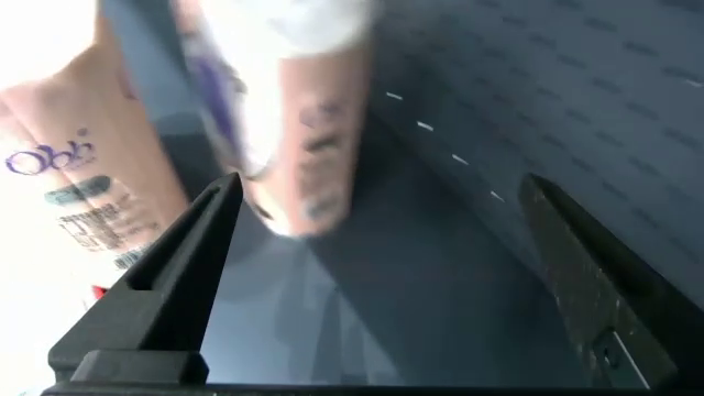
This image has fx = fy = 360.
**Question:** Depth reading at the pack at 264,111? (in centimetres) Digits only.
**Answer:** 18.1

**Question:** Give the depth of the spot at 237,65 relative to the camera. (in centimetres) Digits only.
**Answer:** 16.3

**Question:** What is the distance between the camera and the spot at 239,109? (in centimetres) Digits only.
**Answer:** 18.8

